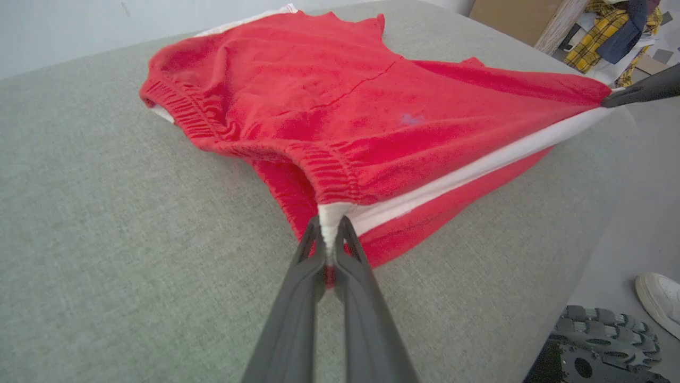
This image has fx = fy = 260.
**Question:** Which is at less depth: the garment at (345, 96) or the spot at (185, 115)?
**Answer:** the spot at (185, 115)

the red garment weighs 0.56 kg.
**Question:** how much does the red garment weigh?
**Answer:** 0.56 kg

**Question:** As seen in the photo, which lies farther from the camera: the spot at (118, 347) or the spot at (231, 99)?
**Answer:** the spot at (231, 99)

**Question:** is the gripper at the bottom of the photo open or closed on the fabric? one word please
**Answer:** closed

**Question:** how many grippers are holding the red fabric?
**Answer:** two of them

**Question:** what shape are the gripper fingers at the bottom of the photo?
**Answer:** they're long and tapered, getting narrower toward the tips.

